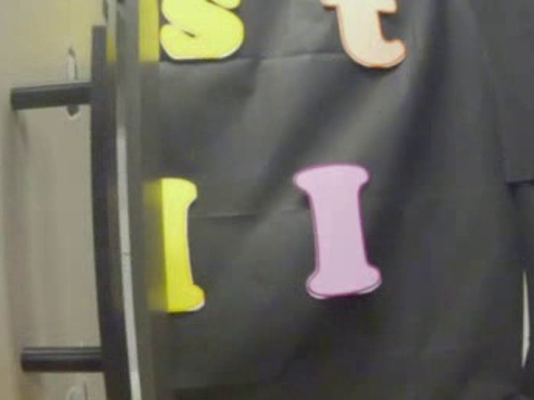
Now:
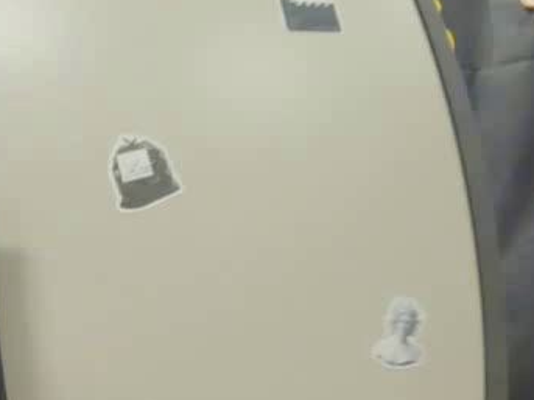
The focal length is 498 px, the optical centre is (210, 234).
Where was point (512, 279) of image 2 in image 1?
[263, 247]
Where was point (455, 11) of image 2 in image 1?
[252, 4]
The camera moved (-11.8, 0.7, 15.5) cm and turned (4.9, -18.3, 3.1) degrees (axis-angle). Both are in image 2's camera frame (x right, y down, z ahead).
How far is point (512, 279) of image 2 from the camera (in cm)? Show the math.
In image 1: (263, 247)
Lens distortion: too large to triangulate
Depth ≈ 75.3 cm
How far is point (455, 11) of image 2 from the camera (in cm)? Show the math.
In image 1: (252, 4)
Lens distortion: too large to triangulate
Depth ≈ 88.7 cm
